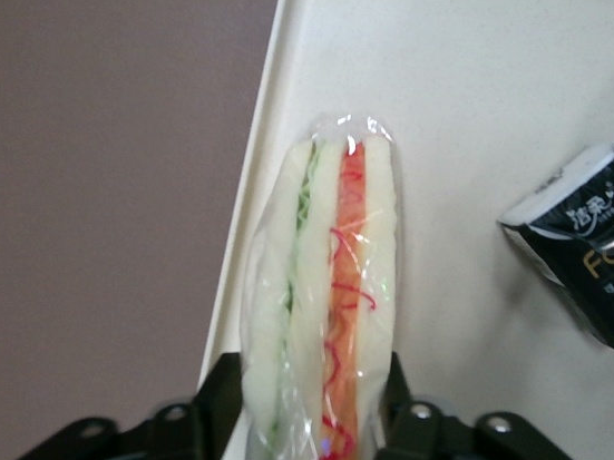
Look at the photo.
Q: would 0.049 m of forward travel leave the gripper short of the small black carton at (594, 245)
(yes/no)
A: no
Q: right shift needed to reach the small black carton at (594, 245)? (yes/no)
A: yes
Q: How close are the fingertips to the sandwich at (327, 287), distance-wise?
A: 0.035 m
